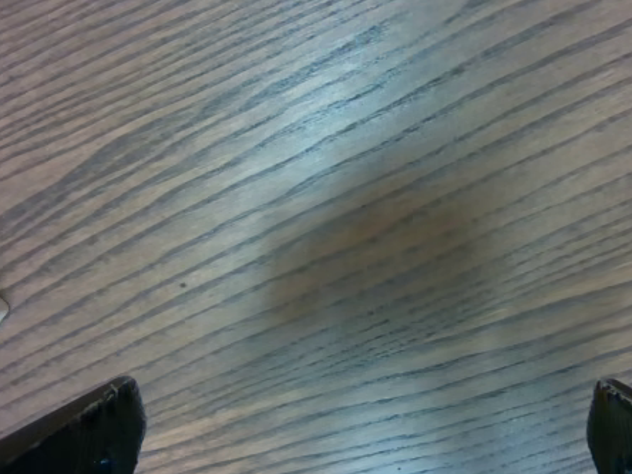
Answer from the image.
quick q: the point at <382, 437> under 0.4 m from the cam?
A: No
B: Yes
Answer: B: Yes
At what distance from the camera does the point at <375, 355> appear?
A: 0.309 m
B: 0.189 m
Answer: B: 0.189 m
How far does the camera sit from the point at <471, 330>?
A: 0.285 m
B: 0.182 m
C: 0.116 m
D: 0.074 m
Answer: B: 0.182 m
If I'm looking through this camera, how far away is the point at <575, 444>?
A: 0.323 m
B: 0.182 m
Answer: B: 0.182 m
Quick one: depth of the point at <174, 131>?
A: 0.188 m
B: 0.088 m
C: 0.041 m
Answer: A: 0.188 m
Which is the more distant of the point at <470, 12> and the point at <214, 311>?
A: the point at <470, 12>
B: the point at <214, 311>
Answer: B: the point at <214, 311>
